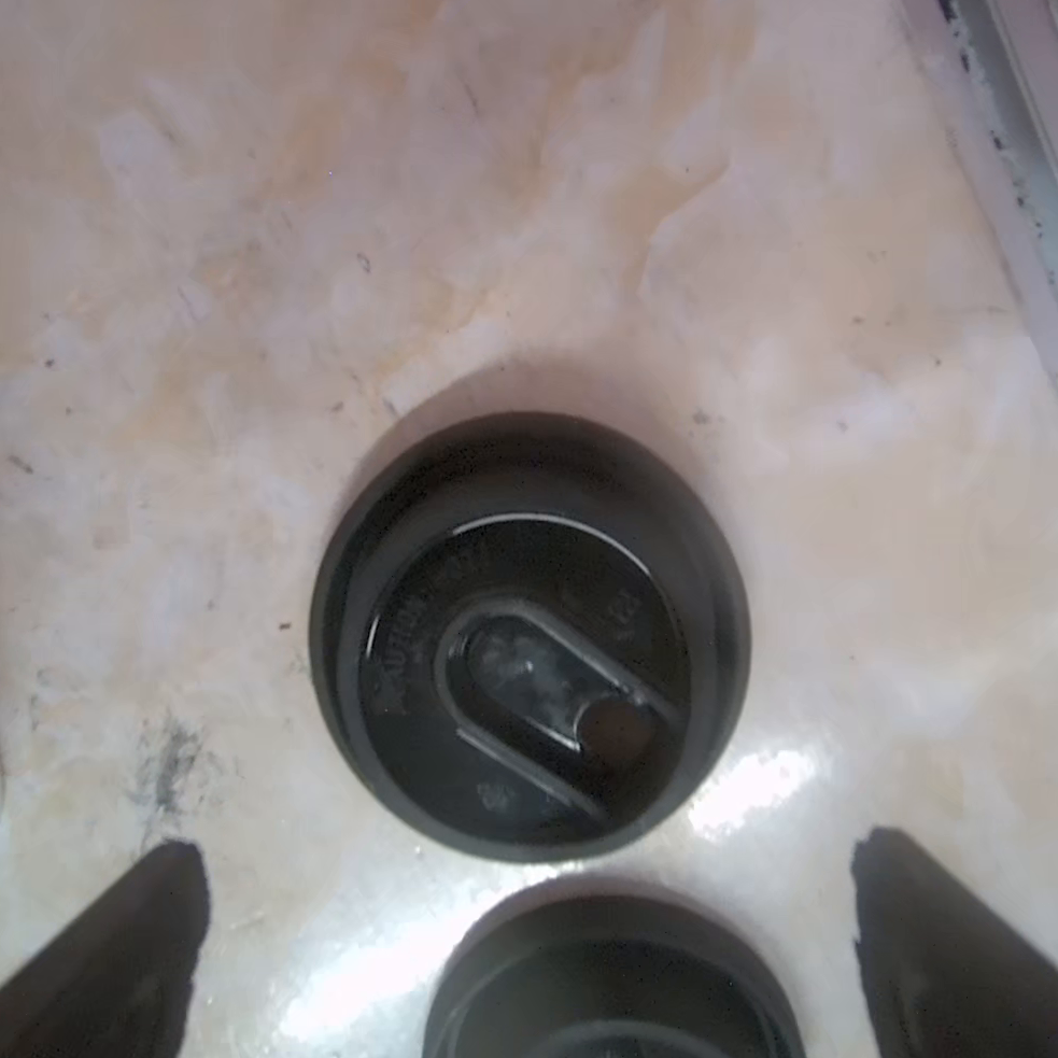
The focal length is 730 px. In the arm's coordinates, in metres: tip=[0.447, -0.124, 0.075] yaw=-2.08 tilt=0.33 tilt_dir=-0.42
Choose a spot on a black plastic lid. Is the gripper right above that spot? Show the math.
Black plastic lid: at (531, 623)
Going straight down, the gripper lands at: (532, 734)
Error right in the picture ~ -0.001 m
Error up in the picture ~ 0.021 m
Picture right, in the arm's axes = (cos(yaw), sin(yaw)) = (cos(-2.08), sin(-2.08)) = (-0.487, -0.873)
Picture up, in the arm's axes = (-sin(yaw), cos(yaw)) = (0.873, -0.487)
Move = error right * picture right + error up * picture up = -0.001 * (-0.487, -0.873) + 0.021 * (0.873, -0.487) = (0.019, -0.009) m
Target = tip + move = (0.447, -0.124) + (0.019, -0.009) = (0.466, -0.133) m
Length of the move = sqrt(0.019**2 + (-0.009)**2) = 0.021 m
Lined up (within 0.02 m)? 0.021 >= 0.02, so no
